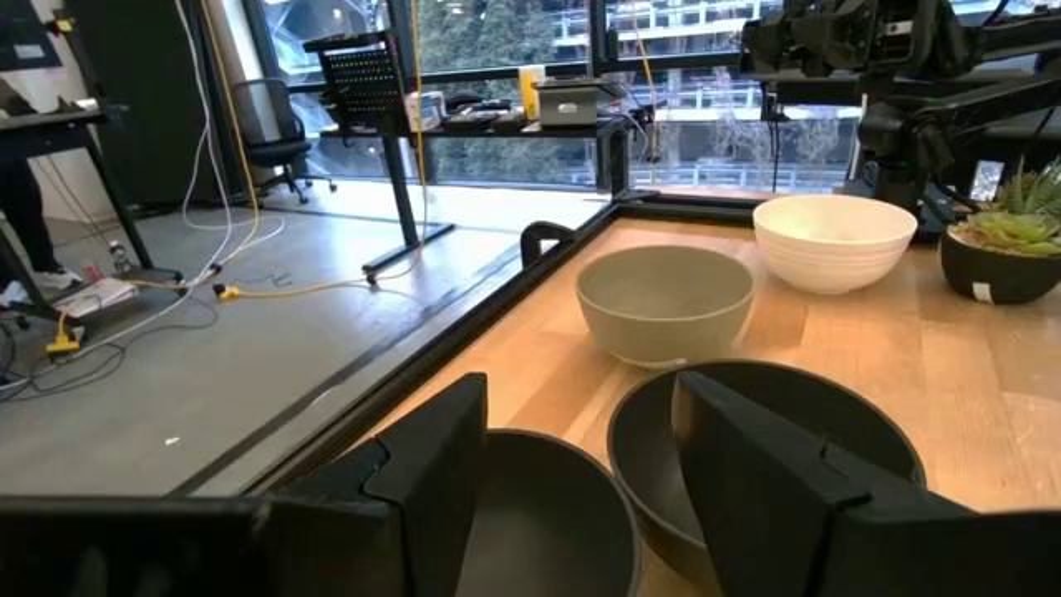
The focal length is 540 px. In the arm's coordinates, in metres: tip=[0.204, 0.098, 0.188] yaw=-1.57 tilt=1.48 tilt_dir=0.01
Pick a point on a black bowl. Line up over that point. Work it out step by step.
Black bowl: pixel (819, 405)
Going straight down, the gripper lands: below the picture
Gap right in the picture ≈ 0.154 m
Gap up in the picture ≈ 0.181 m
Picture right, in the arm's axes = (cos(yaw), sin(yaw)) = (cos(-1.57), sin(-1.57)) = (0.001, -1.000)
Picture up, in the arm's axes = (-sin(yaw), cos(yaw)) = (1.000, 0.001)
Move = gap right × picture right + gap up × picture up = 0.154 × (0.001, -1.000) + 0.181 × (1.000, 0.001) = (0.181, -0.154) m
New position = tip + move = (0.204, 0.098) + (0.181, -0.154) = (0.385, -0.056) m
Distance to move = √(0.181² + (-0.154)²) = 0.238 m
Lined up to begin with (within 0.02 m)? 0.238 ≥ 0.02, so no
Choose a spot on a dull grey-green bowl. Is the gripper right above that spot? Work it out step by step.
Dull grey-green bowl: pixel (665, 296)
Going straight down, the gripper lands: below the picture
Gap right in the picture ≈ 0.102 m
Gap up in the picture ≈ 0.384 m
Picture right, in the arm's axes = (cos(yaw), sin(yaw)) = (cos(-1.57), sin(-1.57)) = (0.001, -1.000)
Picture up, in the arm's axes = (-sin(yaw), cos(yaw)) = (1.000, 0.001)
Move = gap right × picture right + gap up × picture up = 0.102 × (0.001, -1.000) + 0.384 × (1.000, 0.001) = (0.384, -0.102) m
New position = tip + move = (0.204, 0.098) + (0.384, -0.102) = (0.588, -0.004) m
Distance to move = √(0.384² + (-0.102)²) = 0.397 m
Lined up (within 0.02 m)? 0.397 ≥ 0.02, so no
